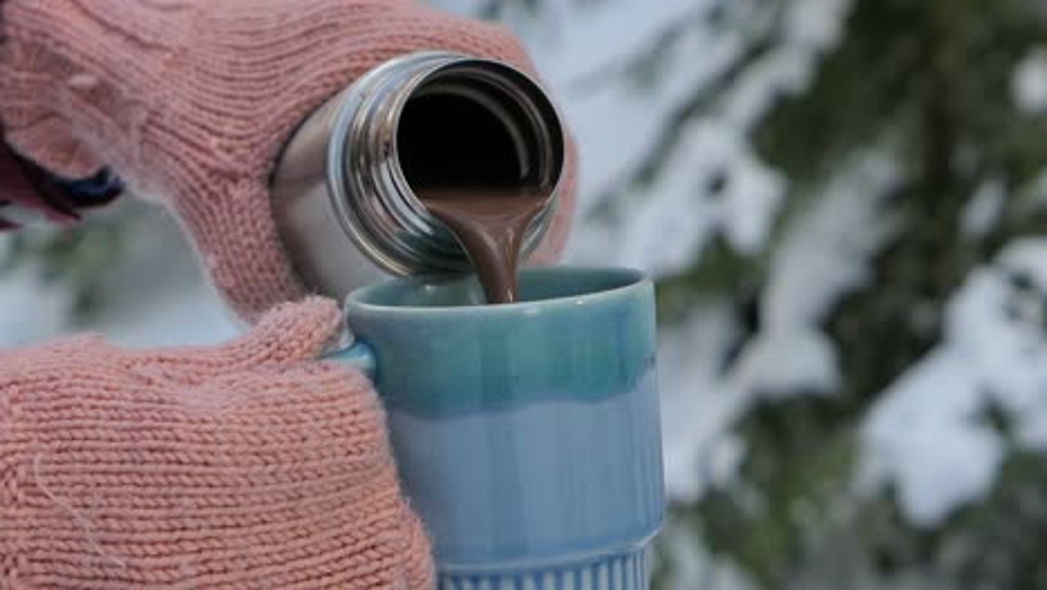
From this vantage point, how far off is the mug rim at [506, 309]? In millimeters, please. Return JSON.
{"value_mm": 469}
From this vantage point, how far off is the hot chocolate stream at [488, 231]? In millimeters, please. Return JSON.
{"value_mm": 522}
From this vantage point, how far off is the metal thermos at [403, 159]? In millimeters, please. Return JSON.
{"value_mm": 588}
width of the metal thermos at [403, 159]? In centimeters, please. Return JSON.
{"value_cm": 6}
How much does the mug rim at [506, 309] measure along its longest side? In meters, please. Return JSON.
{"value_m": 0.08}
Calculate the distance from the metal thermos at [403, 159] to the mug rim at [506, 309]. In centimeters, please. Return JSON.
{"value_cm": 13}
